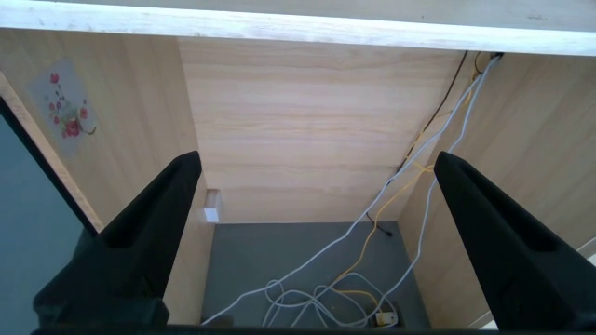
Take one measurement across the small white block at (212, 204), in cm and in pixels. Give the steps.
True size: about 11.9 cm
Endpoints: (212, 189), (212, 222)
Size in the image = 222 - 189 = 33 px
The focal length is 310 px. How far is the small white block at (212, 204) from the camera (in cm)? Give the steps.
Depth = focal length * true size / size in the image = 310 * 11.9 / 33 = 111.8 cm
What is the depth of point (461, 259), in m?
0.877
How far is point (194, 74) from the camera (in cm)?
78.1
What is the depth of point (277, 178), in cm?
108.3
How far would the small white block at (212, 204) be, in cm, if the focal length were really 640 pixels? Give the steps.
Depth = focal length * true size / size in the image = 640 * 11.9 / 33 = 230.8 cm
